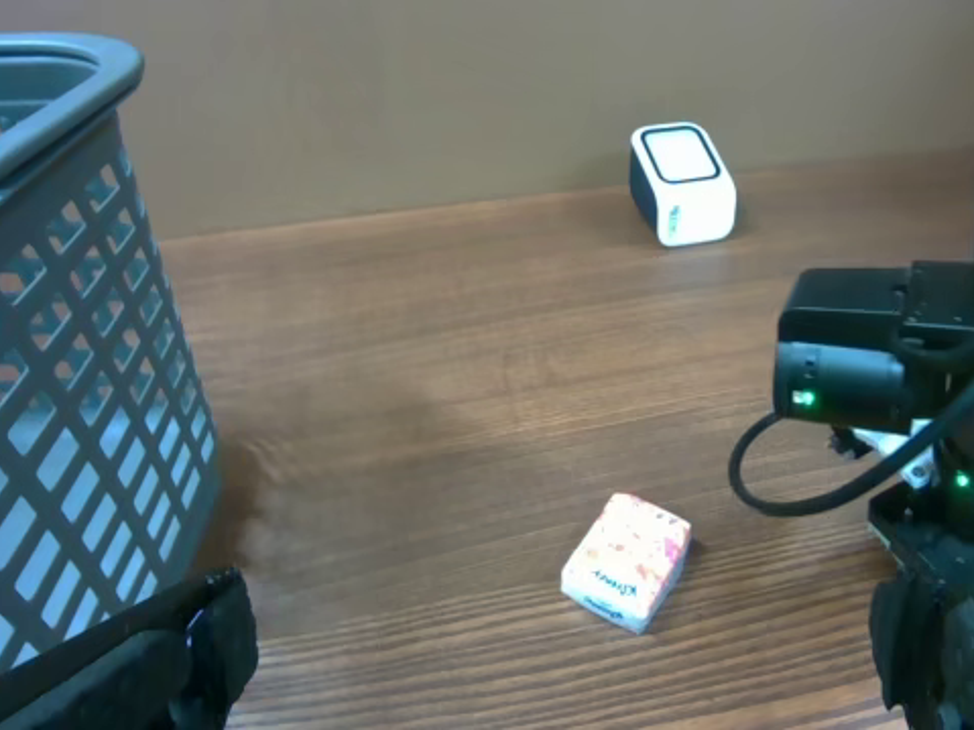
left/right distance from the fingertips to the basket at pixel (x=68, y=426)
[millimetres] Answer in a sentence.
To line the gripper up with the basket, it needs to move 214 mm to the left.

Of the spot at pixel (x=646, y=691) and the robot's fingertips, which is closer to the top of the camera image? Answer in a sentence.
The robot's fingertips are closer to the top edge than the spot at pixel (x=646, y=691).

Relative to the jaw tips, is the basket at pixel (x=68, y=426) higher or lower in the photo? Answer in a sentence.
The basket at pixel (x=68, y=426) is higher in the photo.

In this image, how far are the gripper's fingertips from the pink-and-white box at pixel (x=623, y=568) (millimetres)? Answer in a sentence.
The gap from the gripper tips to the pink-and-white box is around 315 mm.

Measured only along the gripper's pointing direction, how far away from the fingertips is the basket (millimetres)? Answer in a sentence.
Ignoring sideways offset, the basket is ahead of the fingertips along the approach axis by 166 mm.

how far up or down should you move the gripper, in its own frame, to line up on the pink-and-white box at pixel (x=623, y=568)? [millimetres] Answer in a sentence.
The gripper's vertical error to the pink-and-white box at pixel (x=623, y=568), expressed in its own frame, is 211 mm down.

